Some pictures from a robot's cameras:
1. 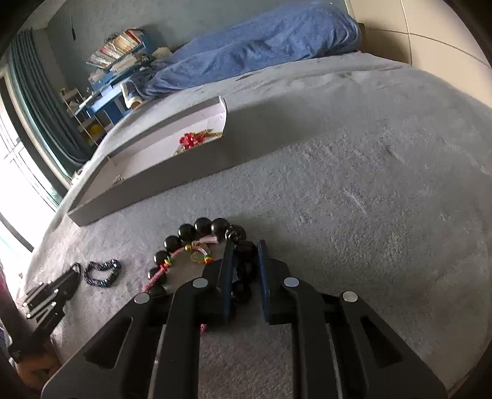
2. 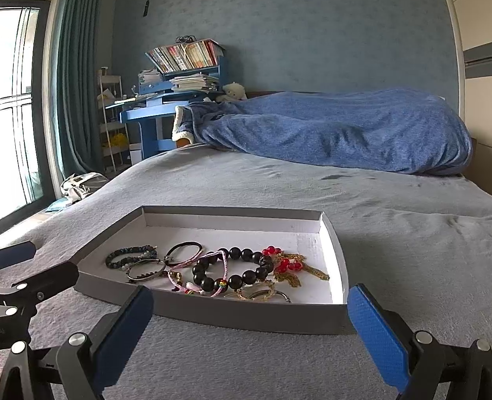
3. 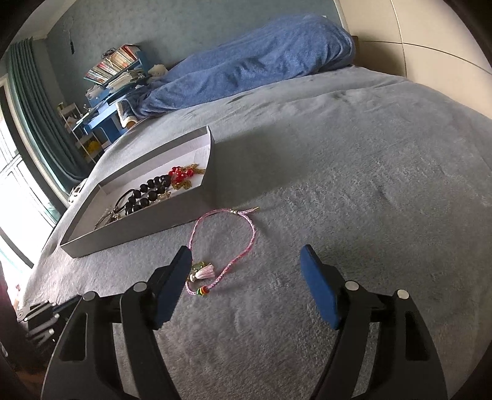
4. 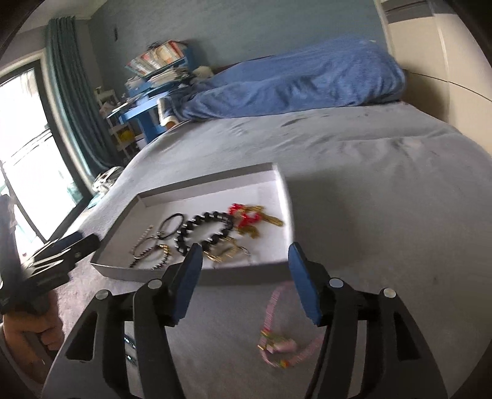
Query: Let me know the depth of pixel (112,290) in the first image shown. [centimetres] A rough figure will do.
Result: 13
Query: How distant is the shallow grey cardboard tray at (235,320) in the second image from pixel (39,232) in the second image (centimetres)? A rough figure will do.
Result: 42
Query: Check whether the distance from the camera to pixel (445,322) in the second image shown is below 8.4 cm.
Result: no
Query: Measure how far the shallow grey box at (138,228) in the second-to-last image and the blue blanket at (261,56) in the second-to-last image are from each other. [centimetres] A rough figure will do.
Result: 102
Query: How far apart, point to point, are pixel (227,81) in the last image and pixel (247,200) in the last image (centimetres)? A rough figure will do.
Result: 109
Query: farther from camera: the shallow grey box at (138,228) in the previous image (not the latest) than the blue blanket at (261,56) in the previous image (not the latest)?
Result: no
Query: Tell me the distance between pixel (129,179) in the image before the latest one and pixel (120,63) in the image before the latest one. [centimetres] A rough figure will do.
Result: 169
